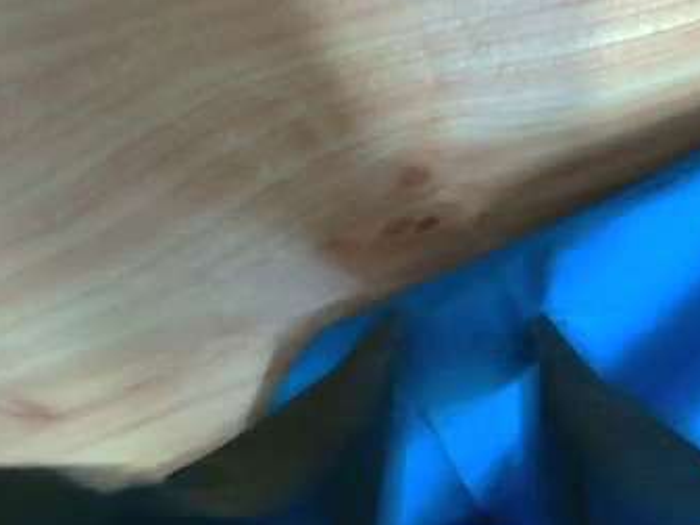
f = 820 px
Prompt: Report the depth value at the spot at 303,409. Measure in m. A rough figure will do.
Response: approx. 0.10 m

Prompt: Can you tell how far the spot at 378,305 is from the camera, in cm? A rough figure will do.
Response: approx. 15 cm

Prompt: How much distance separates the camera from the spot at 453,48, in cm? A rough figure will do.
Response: approx. 12 cm

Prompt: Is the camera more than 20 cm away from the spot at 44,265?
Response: no

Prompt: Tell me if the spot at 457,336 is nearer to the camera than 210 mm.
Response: yes

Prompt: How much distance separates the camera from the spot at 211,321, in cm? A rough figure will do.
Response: approx. 15 cm

